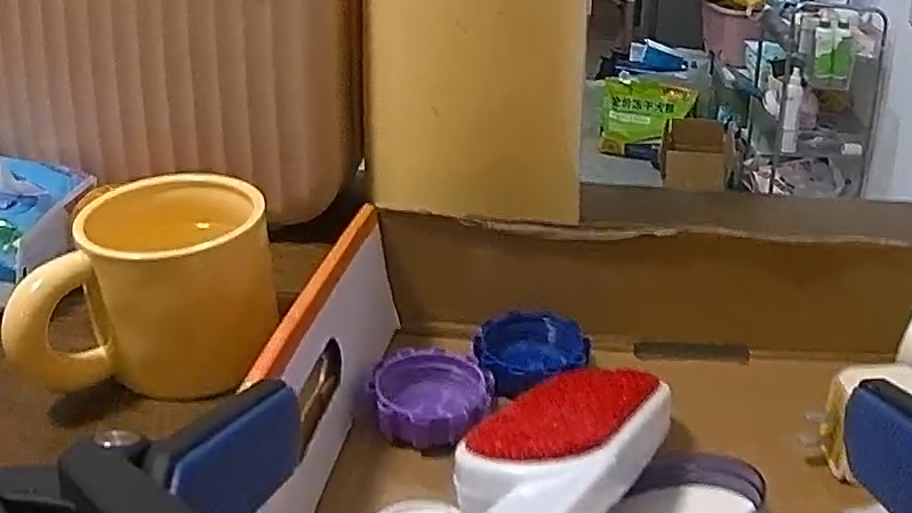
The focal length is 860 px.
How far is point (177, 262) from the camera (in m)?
0.337
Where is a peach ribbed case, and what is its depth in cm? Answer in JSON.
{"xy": [98, 35], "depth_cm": 46.2}
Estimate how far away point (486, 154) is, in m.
0.500
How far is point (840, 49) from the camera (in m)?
1.920
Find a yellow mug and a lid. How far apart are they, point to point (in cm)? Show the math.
Yellow mug: pixel (175, 263), depth ≈ 33.6 cm
Lid: pixel (429, 392), depth ≈ 35.7 cm
Offset in the image plane ≈ 12.1 cm
Depth offset = 35.7 − 33.6 = 2.1 cm
Straight-line distance = √(offset in the image plane² + depth offset²) = √(12.1² + 2.1²) = 12.3 cm
